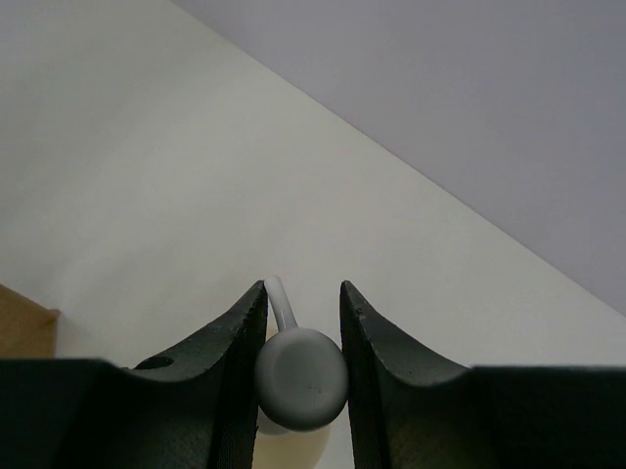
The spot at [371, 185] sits 44.5 cm from the camera.
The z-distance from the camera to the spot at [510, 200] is 41.8 cm.
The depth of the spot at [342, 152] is 45.7 cm.
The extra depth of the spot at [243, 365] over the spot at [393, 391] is 3.4 cm.
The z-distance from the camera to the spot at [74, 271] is 33.6 cm.
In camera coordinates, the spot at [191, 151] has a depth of 41.5 cm.
